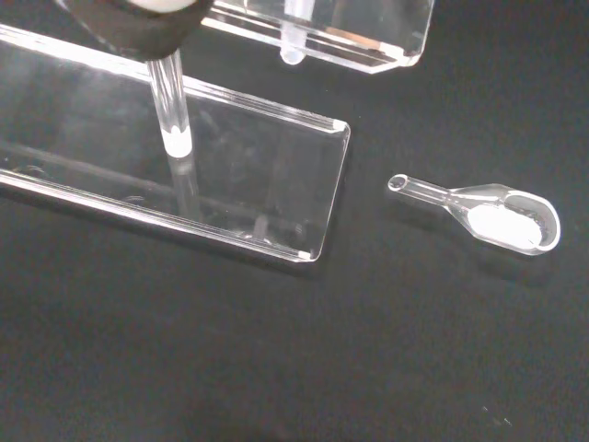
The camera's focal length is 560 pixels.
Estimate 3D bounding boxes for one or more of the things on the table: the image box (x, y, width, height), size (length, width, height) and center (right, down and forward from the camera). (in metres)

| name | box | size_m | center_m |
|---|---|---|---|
| clear glass weighing funnel | [388, 174, 172, 81] | [0.104, 0.031, 0.022] | [0.110, -0.007, 0.343] |

